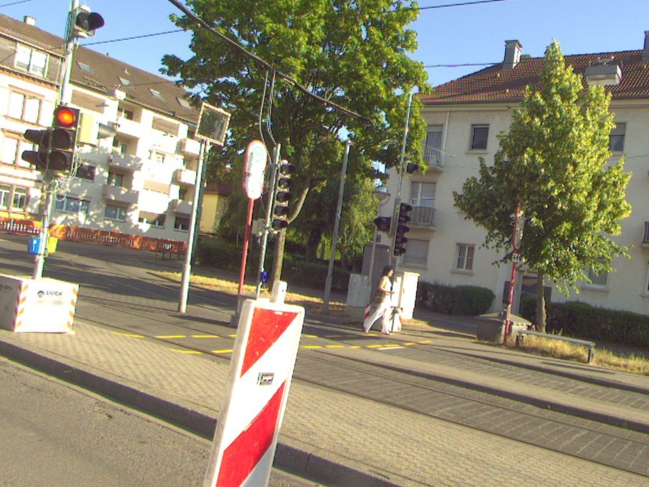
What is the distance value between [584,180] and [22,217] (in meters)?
45.3

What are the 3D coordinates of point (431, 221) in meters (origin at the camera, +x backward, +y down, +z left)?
(-29.25, -1.07, -5.42)

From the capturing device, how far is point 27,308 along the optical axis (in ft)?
25.7

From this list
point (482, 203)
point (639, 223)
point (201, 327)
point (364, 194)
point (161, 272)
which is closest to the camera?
point (201, 327)

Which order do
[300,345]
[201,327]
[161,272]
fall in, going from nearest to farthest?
[300,345]
[201,327]
[161,272]

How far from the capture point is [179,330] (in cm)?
1090

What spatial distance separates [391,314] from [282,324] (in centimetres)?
274

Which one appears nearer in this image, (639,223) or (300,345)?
(300,345)

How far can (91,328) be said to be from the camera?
9.44 metres

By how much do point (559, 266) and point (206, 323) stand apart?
29.5ft

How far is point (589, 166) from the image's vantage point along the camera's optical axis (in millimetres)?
12884

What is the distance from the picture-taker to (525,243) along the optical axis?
14.4m

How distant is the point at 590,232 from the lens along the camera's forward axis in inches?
543

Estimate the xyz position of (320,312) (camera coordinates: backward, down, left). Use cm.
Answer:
(-1683, 188, 8)

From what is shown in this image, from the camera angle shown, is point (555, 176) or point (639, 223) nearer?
point (555, 176)

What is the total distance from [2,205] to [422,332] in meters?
41.7

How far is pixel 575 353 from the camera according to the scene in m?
13.8

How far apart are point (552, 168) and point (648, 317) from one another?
45.3ft

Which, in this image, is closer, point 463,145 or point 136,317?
point 136,317

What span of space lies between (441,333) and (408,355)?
4.50 meters

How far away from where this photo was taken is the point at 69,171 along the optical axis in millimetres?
8040

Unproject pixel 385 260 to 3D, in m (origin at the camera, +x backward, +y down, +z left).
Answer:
(-16.80, 0.47, -1.76)

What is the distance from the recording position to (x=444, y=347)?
1333cm
